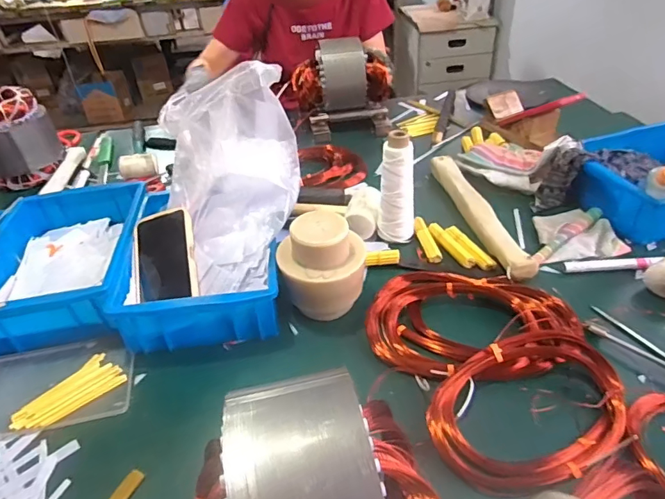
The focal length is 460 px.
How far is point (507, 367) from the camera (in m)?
0.474
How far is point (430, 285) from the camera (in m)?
0.558
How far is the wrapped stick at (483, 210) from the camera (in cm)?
76.2
